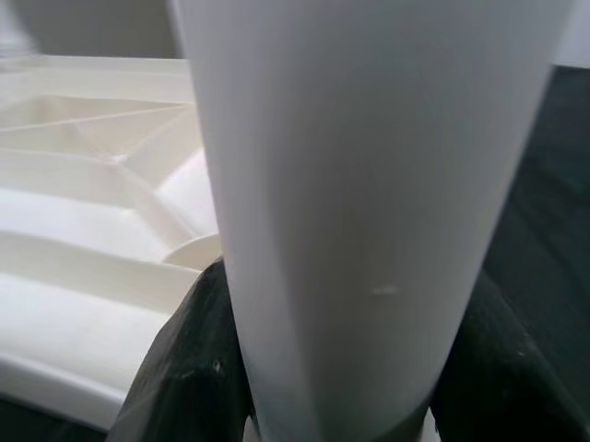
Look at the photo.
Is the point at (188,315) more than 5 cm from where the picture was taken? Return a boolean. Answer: true
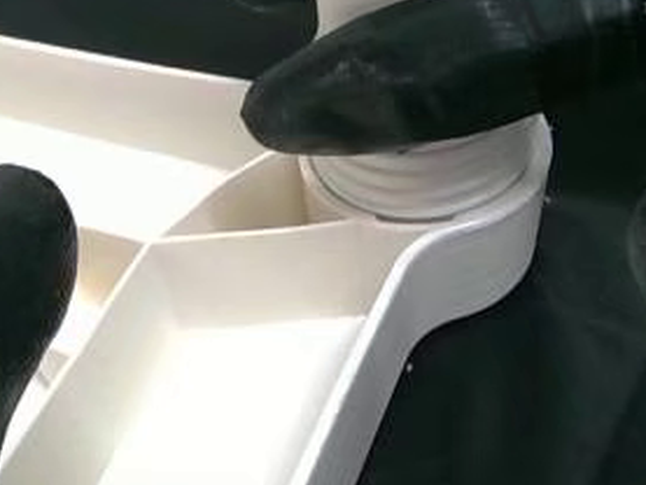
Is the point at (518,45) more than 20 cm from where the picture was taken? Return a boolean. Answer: false
